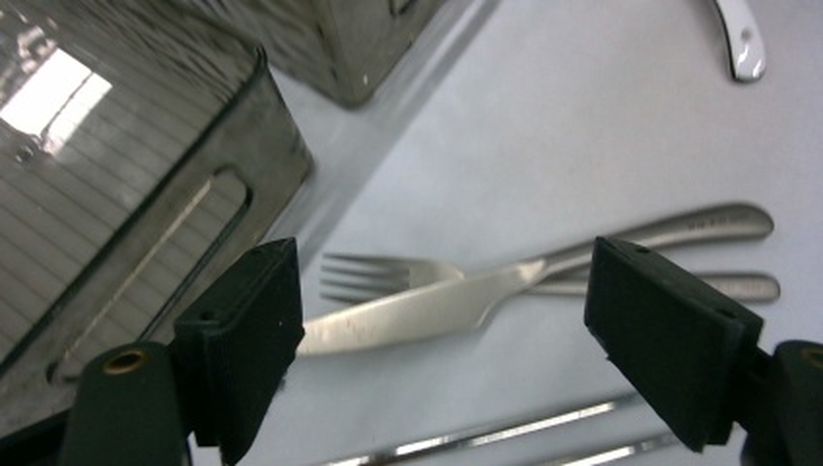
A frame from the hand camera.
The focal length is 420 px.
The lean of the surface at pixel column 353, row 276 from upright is 85 deg.
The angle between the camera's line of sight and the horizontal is 74 deg.
